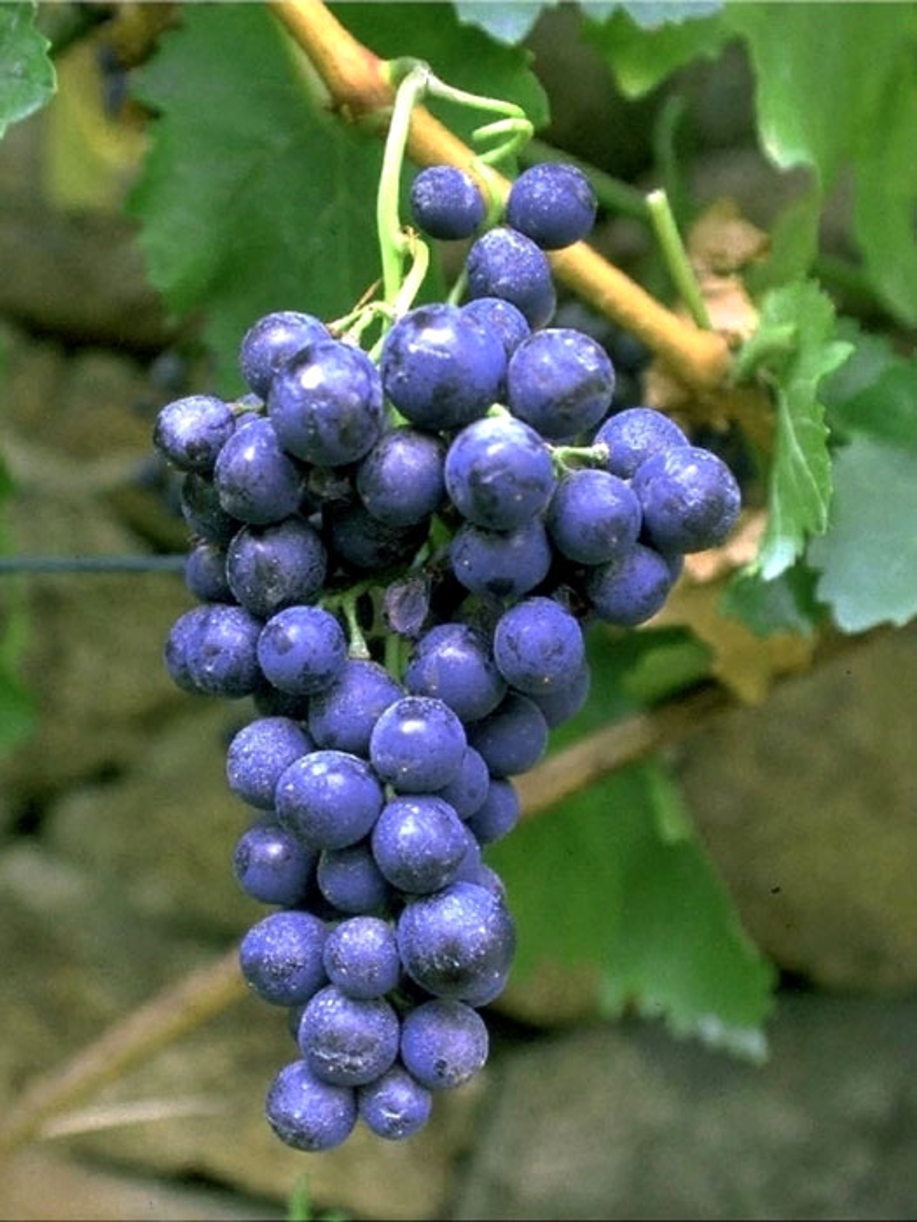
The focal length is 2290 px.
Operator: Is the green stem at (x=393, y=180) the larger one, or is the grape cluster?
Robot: grape cluster
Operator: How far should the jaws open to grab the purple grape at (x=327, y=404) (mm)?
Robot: 15
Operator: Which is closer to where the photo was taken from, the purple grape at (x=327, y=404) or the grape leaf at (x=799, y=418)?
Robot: purple grape
